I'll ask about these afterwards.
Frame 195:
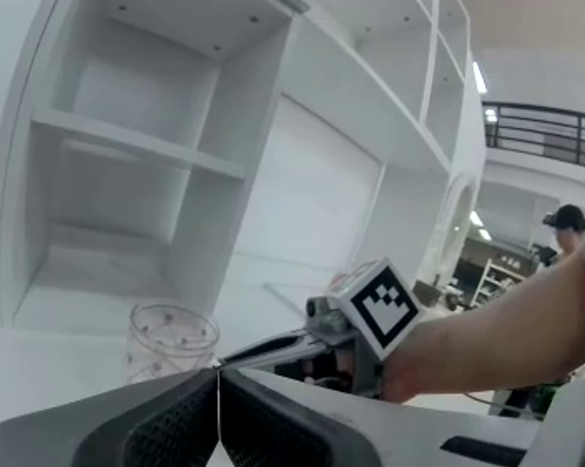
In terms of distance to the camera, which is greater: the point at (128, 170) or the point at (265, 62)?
the point at (128, 170)

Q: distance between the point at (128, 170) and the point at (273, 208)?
about 0.377 meters

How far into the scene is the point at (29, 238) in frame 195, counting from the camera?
about 0.201 meters

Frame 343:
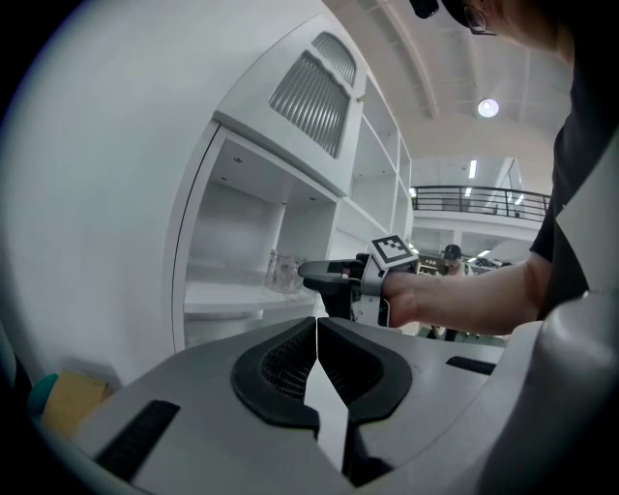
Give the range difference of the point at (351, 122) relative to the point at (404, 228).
about -0.500 meters

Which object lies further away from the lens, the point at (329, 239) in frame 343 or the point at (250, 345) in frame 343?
the point at (329, 239) in frame 343

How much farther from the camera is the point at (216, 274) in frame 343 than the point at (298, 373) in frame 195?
0.118 meters

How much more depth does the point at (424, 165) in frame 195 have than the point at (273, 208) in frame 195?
about 0.108 meters

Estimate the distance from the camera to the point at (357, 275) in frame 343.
about 0.220 meters

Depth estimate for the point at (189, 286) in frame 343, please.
about 0.200 meters

